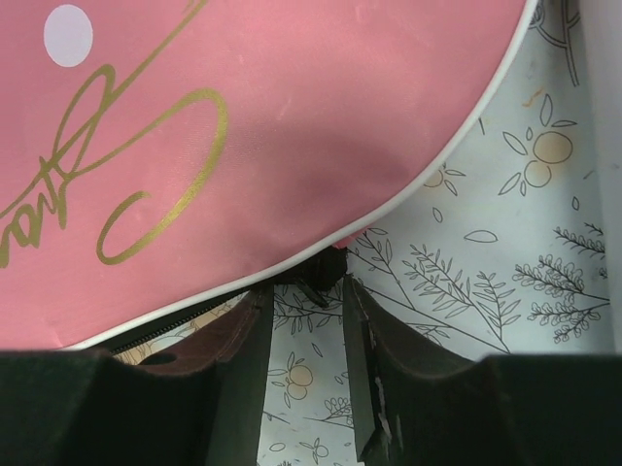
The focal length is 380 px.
Relative to the spot at (200, 349), the spot at (301, 390) is further back by 8cm.
Seen from the camera, the spot at (242, 118) lies at a depth of 11cm.
Given the spot at (359, 400) and the spot at (22, 84), the farther one from the lens is the spot at (22, 84).
distance from the spot at (301, 390) to the spot at (330, 153) is roughly 10cm
The estimated depth of the spot at (330, 153) from the camera is 11cm.
Relative to the camera, the spot at (561, 213) sits at a depth of 14cm.
